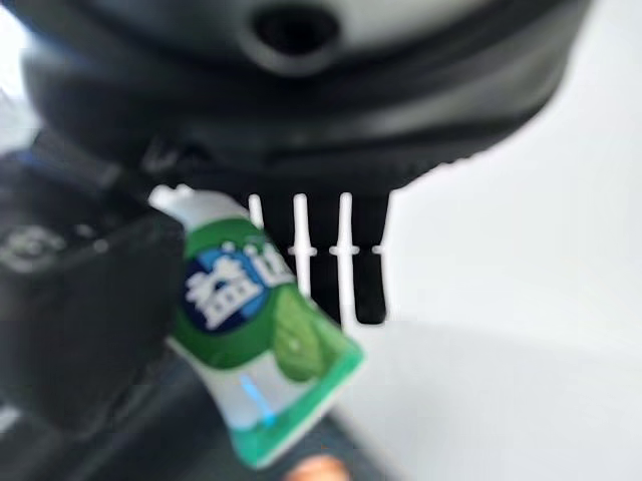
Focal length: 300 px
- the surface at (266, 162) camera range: 6.5 centimeters
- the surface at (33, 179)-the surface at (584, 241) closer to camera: the surface at (33, 179)
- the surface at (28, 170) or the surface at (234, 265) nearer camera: the surface at (28, 170)
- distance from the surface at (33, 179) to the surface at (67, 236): 1.7 centimeters
